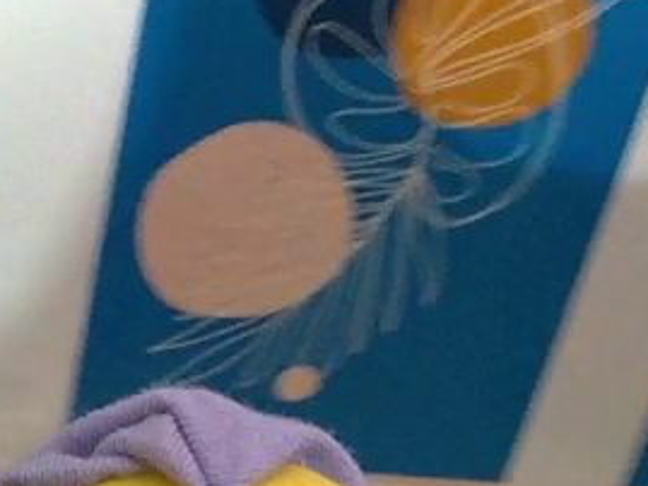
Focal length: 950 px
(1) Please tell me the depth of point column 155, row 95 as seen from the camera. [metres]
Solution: ~0.676 m
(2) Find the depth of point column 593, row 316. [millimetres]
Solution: ~871 mm
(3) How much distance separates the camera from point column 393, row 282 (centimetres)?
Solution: ~80.2 cm
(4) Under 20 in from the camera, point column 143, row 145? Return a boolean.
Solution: false
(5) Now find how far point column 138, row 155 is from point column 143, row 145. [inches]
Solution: ~0.3 in
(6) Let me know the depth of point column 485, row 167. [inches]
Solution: ~30.6 in
